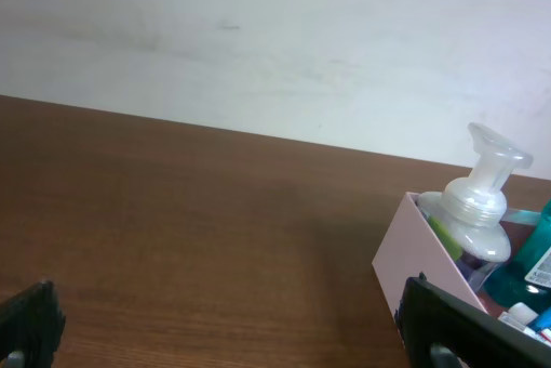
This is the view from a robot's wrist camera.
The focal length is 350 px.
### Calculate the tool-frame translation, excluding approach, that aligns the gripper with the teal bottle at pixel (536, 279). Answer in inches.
right: 11.0, down: 6.2

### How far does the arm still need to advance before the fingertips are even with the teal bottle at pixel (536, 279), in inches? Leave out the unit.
6.9

